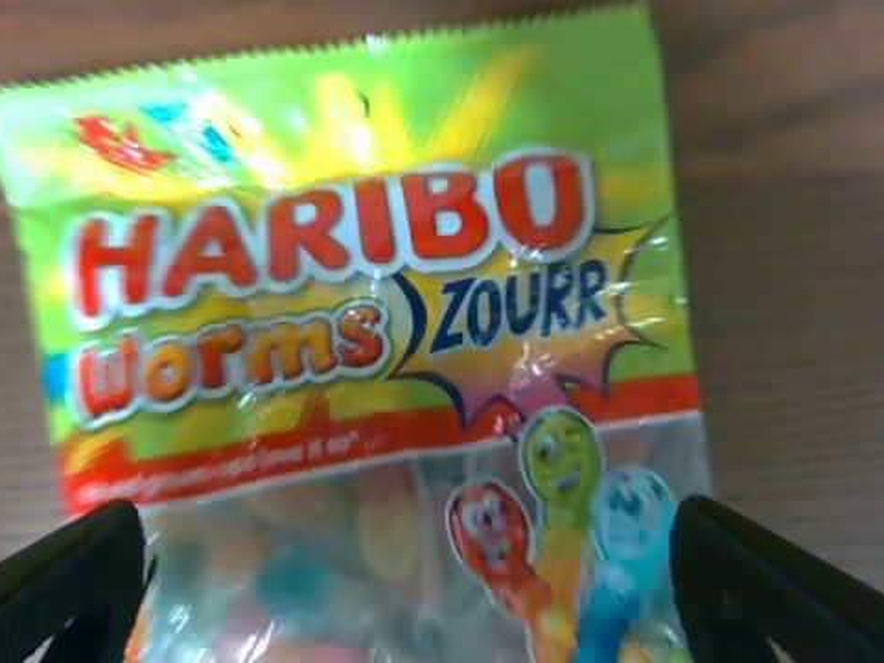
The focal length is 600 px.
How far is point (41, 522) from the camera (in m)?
0.13
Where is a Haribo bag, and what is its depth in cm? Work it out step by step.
Position in the image: (348, 229)
Opposite edges: (49, 406), (685, 328)
Span in pixels = √((685 − 49)² + (406 − 328)²) = 641 px
Real span ≈ 12.9 cm
Distance from the camera = focal length × real span ÷ span in pixels = 600 × 12.9 ÷ 641 = 12.1 cm
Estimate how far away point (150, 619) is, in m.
0.11
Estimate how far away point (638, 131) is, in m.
0.12
